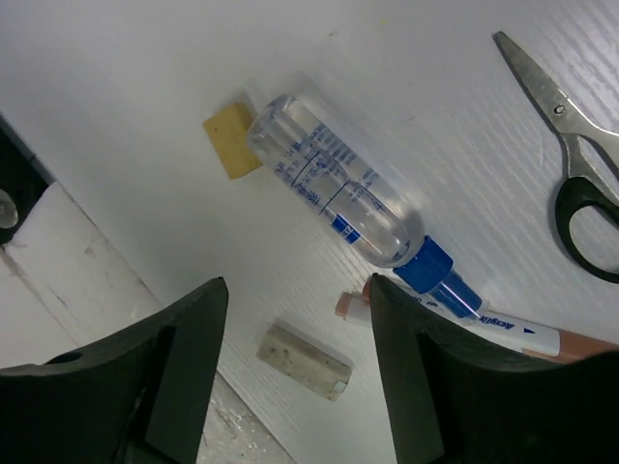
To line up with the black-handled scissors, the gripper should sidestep right.
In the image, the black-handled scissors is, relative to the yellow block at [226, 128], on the right.
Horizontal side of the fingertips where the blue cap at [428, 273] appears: right
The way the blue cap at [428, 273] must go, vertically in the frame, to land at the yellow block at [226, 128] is up.
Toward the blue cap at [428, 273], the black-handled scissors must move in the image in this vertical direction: down.
